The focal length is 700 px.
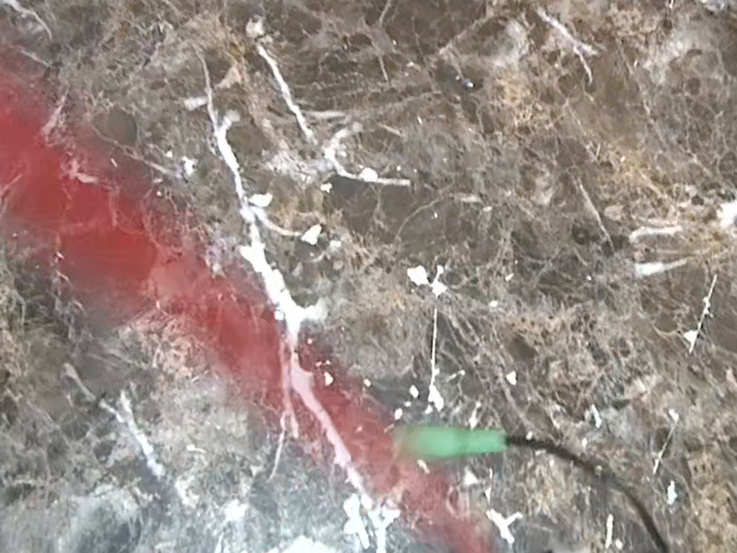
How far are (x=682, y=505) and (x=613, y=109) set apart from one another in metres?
0.178

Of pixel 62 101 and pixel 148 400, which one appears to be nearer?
pixel 148 400

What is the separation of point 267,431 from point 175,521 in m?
0.048

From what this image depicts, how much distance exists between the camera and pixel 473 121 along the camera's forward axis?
0.362m

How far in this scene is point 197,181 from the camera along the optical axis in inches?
16.54

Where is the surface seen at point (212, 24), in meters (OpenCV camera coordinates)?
(-0.090, -0.148, 0.469)

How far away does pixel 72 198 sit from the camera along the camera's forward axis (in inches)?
17.70

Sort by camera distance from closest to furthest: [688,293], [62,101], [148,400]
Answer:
[688,293], [148,400], [62,101]

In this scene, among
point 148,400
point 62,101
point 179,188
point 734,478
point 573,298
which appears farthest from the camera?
point 62,101

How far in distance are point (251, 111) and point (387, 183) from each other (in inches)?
4.00

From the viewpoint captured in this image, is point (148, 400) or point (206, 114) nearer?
point (148, 400)

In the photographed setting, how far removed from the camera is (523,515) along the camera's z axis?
0.922 feet

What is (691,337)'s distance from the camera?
10.84 inches

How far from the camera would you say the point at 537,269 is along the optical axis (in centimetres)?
31.6

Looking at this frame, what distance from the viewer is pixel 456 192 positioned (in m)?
0.350

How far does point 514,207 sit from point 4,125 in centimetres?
32.8

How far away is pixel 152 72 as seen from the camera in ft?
1.543

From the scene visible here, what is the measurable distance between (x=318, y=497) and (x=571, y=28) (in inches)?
9.74

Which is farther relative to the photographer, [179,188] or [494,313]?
[179,188]

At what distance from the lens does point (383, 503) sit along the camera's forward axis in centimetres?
30.8

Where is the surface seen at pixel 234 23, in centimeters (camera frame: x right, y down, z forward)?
(-7.6, -14.7, 46.1)

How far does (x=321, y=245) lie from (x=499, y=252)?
92 millimetres

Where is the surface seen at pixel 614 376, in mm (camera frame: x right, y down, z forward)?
(103, 40, 284)
